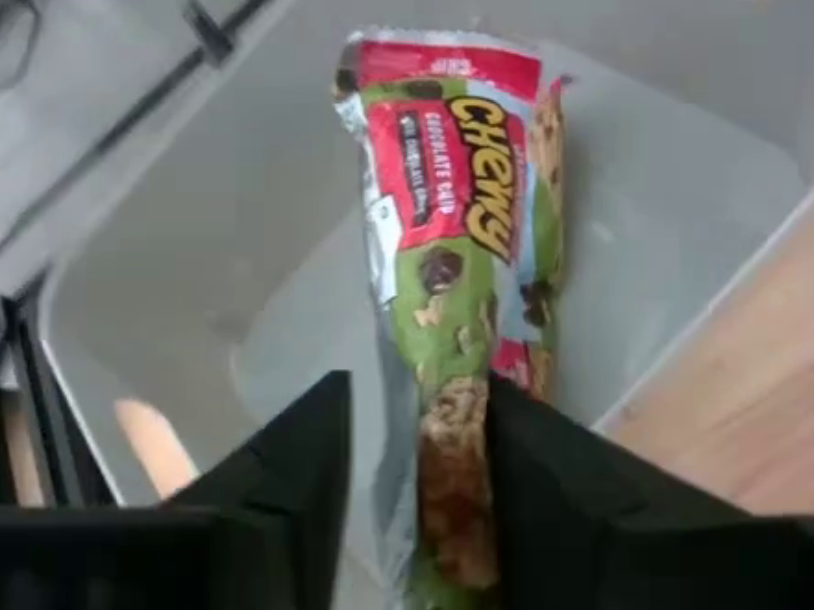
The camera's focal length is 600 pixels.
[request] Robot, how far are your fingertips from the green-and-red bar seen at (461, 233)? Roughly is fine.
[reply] Something like 3 centimetres.
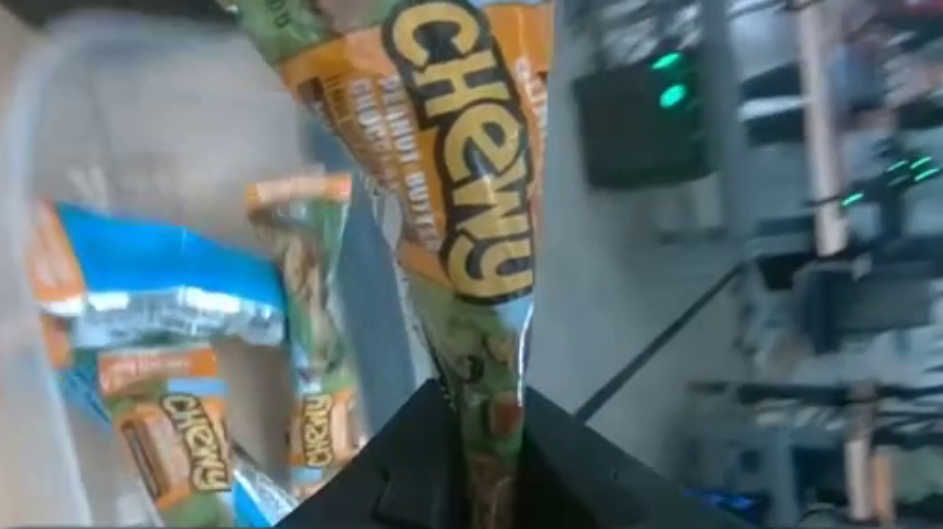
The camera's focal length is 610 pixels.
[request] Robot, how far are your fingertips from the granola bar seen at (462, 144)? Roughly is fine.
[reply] Something like 5 centimetres.
